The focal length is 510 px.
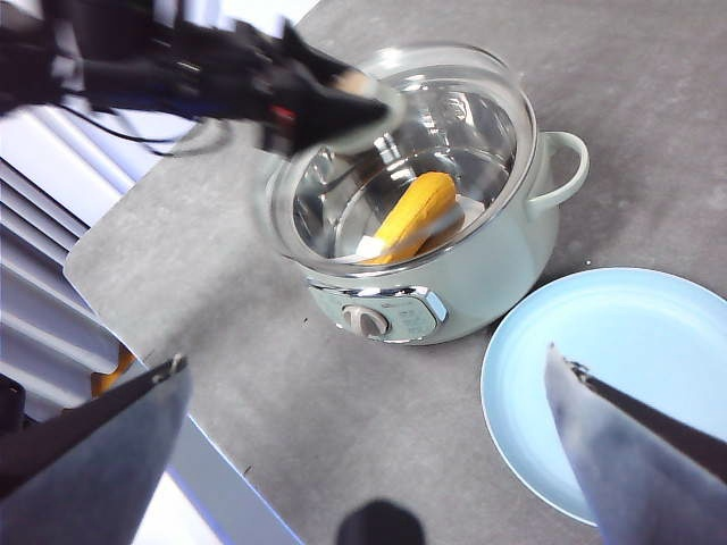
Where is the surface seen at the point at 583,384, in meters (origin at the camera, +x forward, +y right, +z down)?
(0.113, 0.046, 0.025)

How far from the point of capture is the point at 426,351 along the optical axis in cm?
48.0

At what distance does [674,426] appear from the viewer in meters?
0.096

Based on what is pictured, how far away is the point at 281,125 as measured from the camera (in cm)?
35.3

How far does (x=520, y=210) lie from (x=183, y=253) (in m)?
0.493

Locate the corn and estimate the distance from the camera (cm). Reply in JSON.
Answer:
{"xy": [415, 215], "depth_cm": 46.2}

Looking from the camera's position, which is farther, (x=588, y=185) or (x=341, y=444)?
(x=588, y=185)

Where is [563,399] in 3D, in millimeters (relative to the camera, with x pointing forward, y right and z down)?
(119, 44, 30)

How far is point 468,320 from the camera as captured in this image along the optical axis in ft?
1.396

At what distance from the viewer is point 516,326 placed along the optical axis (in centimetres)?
44.1

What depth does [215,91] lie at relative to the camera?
0.331 meters

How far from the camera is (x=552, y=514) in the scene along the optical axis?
368mm

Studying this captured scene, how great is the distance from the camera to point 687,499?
0.271 ft

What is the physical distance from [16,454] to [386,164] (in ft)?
1.552

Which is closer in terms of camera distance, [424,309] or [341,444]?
[424,309]

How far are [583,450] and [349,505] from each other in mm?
357

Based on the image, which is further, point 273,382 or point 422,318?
point 273,382

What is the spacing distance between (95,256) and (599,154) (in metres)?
0.708
